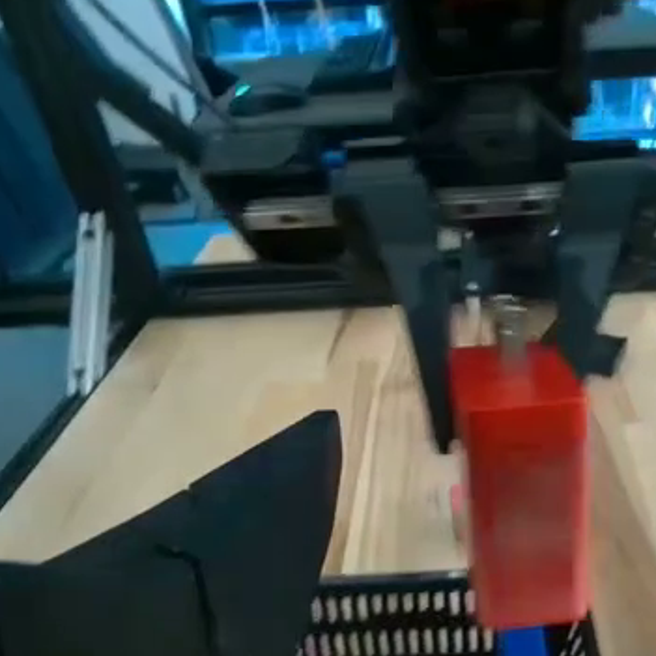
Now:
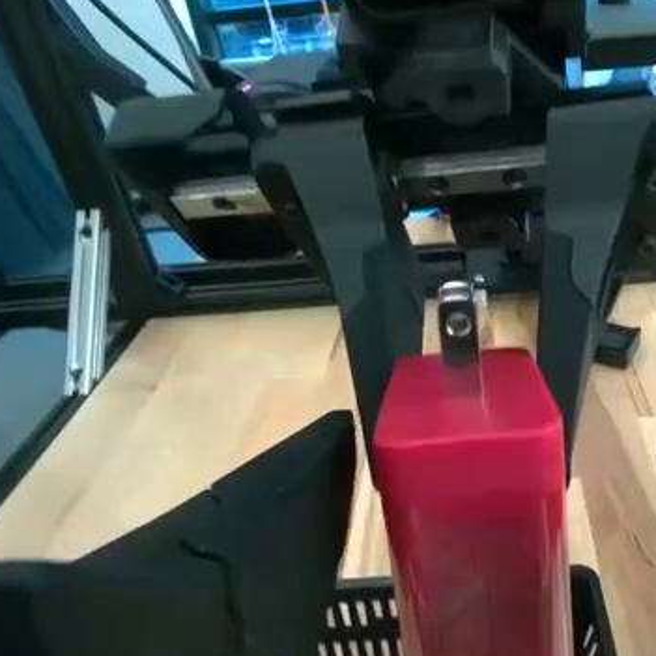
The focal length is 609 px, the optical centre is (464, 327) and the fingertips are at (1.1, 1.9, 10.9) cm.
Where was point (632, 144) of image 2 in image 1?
[629, 192]
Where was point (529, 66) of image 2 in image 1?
[549, 124]
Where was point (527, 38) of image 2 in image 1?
[548, 103]
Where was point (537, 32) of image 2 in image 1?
[554, 98]
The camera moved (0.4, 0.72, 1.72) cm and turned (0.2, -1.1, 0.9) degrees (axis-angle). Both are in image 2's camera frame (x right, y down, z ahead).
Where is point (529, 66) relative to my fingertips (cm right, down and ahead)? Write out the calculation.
Same point in image 1: (549, 124)
Lens distortion: small
With the camera's turn undone = (549, 124) rotated by (-0.2, 1.1, -0.9) degrees = (558, 124)
Shift in y = 124 - 66 = 58 px
Pixels from centre = 124 - 327 = -203 px
Depth = (focal length × move down - pixels from centre × move ahead) / shift = (609 × 0.72 - (-203) × 1.72) / 58 = (438.48 - (-349.16)) / 58 = 787.64 / 58 = 13.6 cm
Right of the camera = (x - centre x) × depth / focal length = (529 - 464) × 13.6 / 609 = 1.5 cm
Down from the camera = (y - centre y) × depth / focal length = (66 - 327) × 13.6 / 609 = -5.8 cm
Offset = (right, down, depth) - fingertips = (1.5, -5.8, 13.6) - (1.1, 1.9, 10.9) = (0.4, -7.7, 2.7) cm
Between the fingers? no
